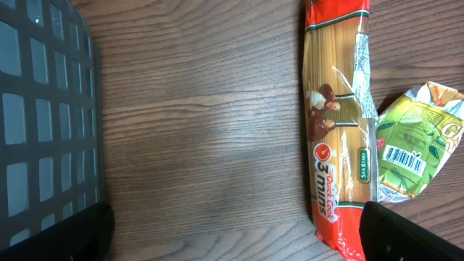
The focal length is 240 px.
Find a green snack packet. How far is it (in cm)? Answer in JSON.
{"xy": [419, 130], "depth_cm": 23.4}
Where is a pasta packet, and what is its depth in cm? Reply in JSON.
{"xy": [341, 109], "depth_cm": 22.3}
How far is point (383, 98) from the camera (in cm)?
27.7
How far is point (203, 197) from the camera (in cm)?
26.7
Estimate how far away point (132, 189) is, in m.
0.26
